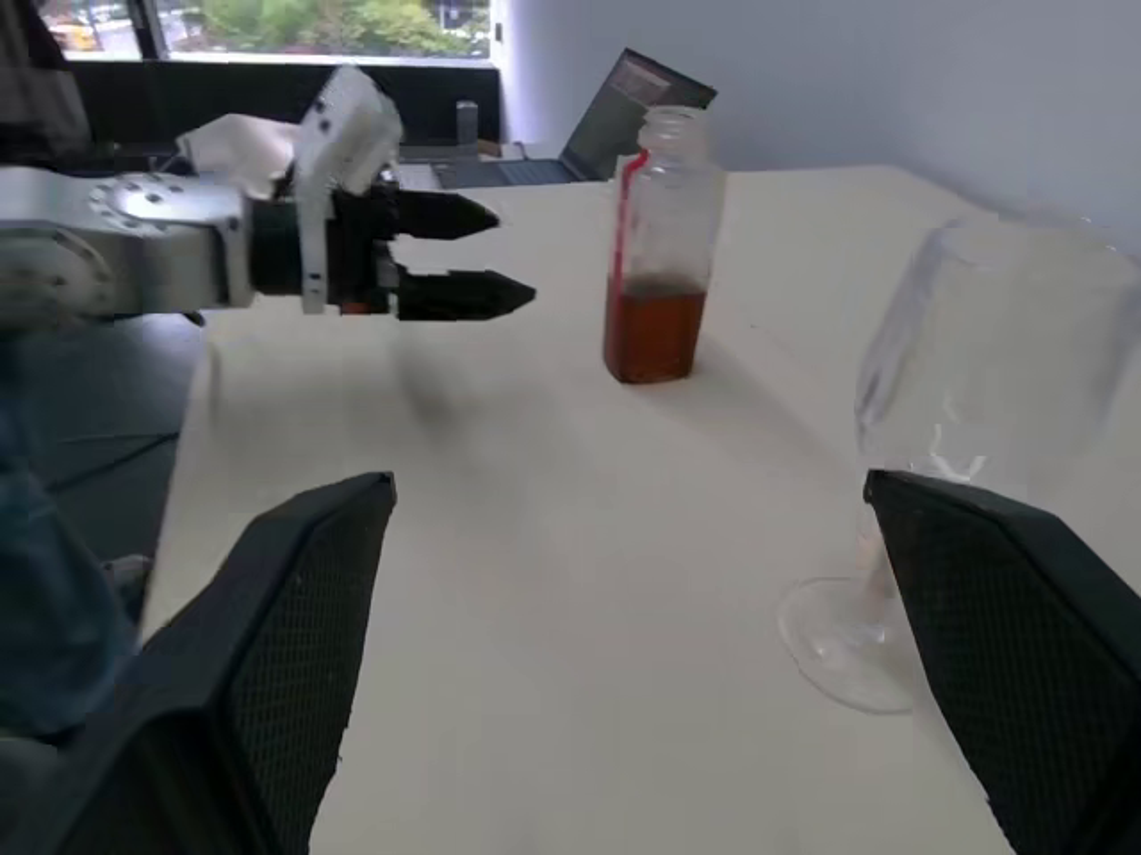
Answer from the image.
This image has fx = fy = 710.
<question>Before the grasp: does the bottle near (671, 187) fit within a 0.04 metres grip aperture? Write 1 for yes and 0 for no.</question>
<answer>0</answer>
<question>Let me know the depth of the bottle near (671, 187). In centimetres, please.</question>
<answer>It's about 36.8 centimetres away.</answer>
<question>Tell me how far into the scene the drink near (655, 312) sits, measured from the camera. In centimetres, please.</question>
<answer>40.7 centimetres from the camera.</answer>
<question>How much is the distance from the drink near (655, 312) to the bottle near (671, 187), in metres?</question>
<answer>Estimated: 0.071 metres.</answer>
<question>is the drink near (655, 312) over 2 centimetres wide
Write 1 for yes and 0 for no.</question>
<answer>1</answer>
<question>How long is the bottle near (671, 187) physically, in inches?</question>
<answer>close to 6.1 inches</answer>
